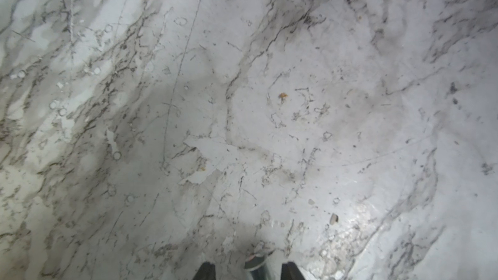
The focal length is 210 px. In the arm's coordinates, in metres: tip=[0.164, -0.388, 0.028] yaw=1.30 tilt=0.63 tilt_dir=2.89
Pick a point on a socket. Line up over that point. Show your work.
Socket: pixel (260, 278)
Where the gripper would land: (244, 259)
Error right in the picture ≈ 0.008 m
Error up in the picture ≈ -0.007 m
Picture right, in the arm's axes = (cos(yaw), sin(yaw)) = (cos(1.30), sin(1.30)) = (0.267, 0.964)
Picture up, in the arm's axes = (-sin(yaw), cos(yaw)) = (-0.964, 0.267)
Move = error right × picture right + error up × picture up = 0.008 × (0.267, 0.964) + (-0.007) × (-0.964, 0.267) = (0.009, 0.006) m
Goal = tip + move = (0.164, -0.388) + (0.009, 0.006) = (0.173, -0.382) m
Length of the move = √(0.009² + 0.006²) = 0.011 m
Lined up already (within 0.02 m)? 0.011 < 0.02, so yes
